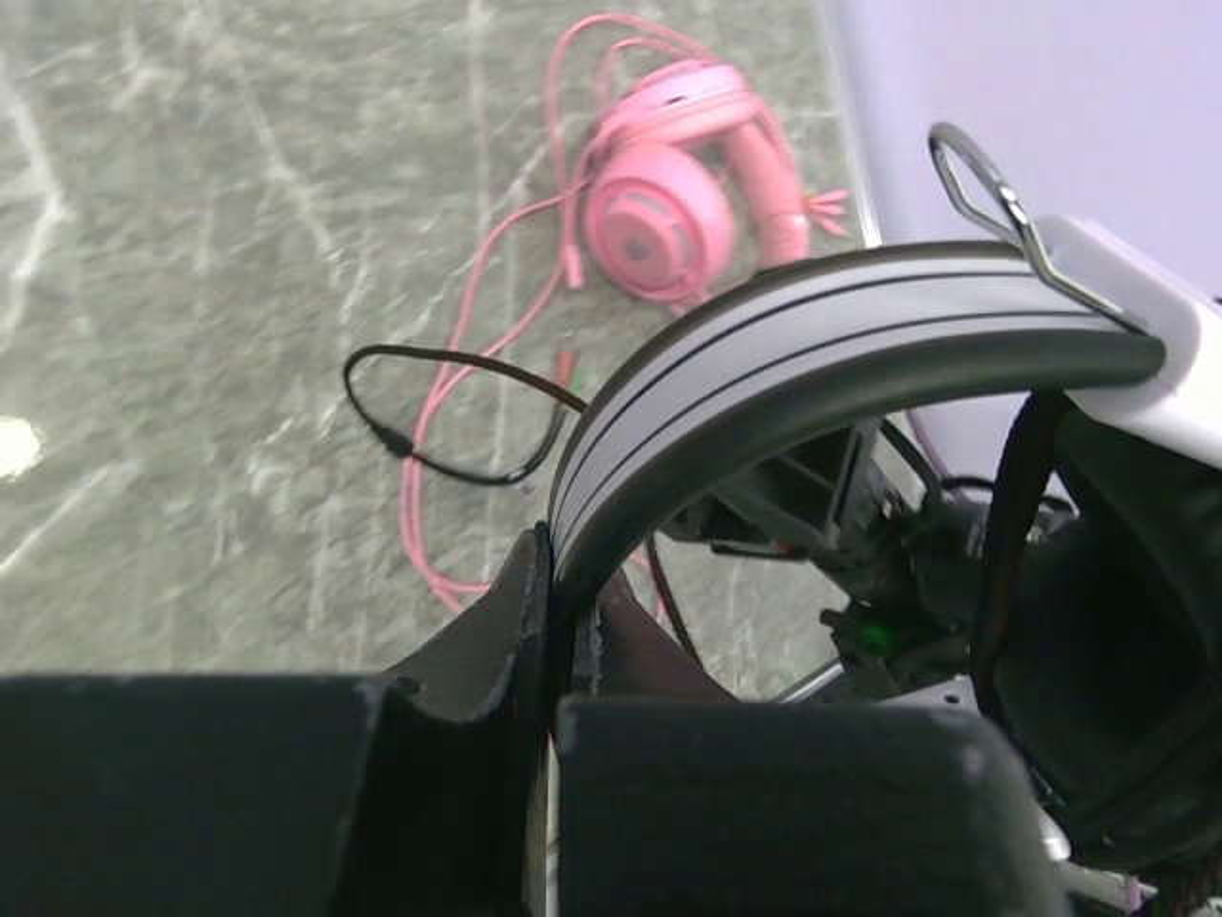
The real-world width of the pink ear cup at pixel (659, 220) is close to 10 centimetres.
